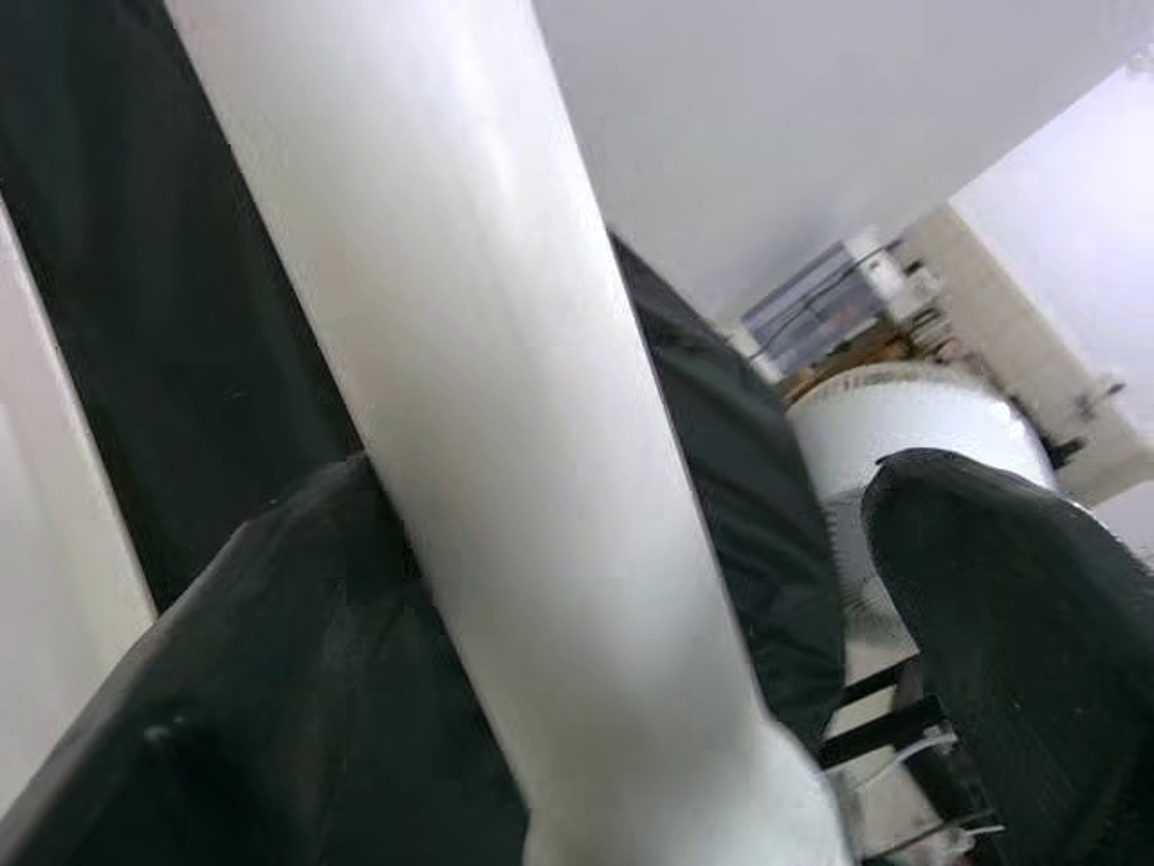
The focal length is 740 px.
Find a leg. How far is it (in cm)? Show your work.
Pixel: (485, 417)
Opposite edges: (384, 484), (651, 372)
Apparent size = √((651 − 384)² + (484 − 372)²) = 290 px
Real size ≈ 3.2 cm
Depth = focal length × real size ÷ apparent size = 740 × 3.2 ÷ 290 = 8.2 cm
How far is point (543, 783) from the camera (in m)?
0.089
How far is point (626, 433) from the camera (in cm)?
7.9
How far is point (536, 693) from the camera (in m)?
0.084
